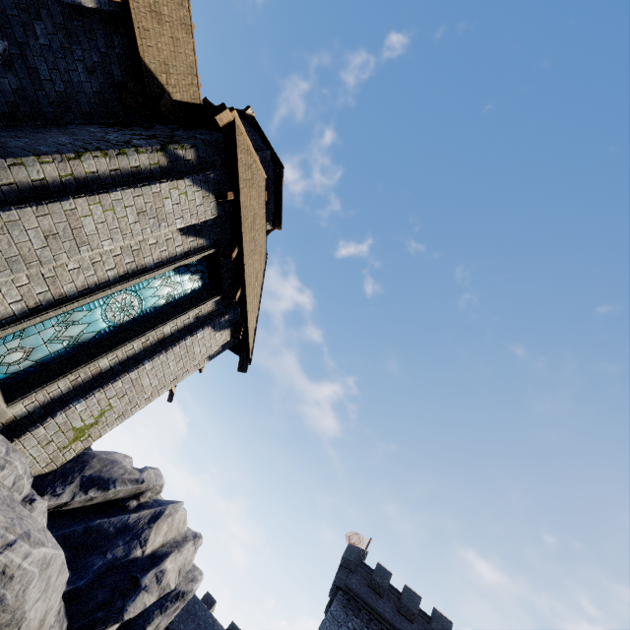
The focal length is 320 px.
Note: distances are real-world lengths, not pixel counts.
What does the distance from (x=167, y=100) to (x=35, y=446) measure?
745 centimetres

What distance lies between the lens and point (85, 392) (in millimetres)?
6598

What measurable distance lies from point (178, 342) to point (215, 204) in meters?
3.53

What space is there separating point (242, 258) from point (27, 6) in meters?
6.02

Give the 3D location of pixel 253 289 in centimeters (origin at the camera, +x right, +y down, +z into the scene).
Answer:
(-198, -81, 1014)

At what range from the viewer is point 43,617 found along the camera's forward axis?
173 inches

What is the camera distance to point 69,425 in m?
6.45

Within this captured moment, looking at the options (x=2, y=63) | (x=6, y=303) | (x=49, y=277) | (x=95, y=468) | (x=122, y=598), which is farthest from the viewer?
(x=95, y=468)

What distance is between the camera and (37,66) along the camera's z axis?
6.32 metres

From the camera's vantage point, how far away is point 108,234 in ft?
18.4

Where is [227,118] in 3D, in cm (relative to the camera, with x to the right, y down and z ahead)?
(-174, -393, 630)

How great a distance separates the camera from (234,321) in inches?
375

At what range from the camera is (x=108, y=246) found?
18.7 ft

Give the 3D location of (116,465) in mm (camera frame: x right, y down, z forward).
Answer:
(-4900, 3708, 7781)

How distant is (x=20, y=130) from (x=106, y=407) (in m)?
5.71

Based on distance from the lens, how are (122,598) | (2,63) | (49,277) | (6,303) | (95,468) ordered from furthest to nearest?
(95,468), (122,598), (2,63), (49,277), (6,303)

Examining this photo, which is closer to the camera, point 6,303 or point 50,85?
point 6,303

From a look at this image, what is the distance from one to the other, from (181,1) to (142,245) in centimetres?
788

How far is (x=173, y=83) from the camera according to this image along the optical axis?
8875mm

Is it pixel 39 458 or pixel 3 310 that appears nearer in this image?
pixel 3 310

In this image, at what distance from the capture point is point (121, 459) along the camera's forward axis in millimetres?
8523

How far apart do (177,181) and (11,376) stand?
4.65 m
